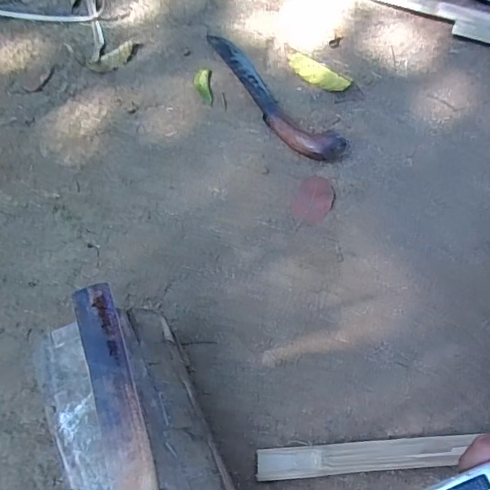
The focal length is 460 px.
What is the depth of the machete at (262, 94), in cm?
77.7
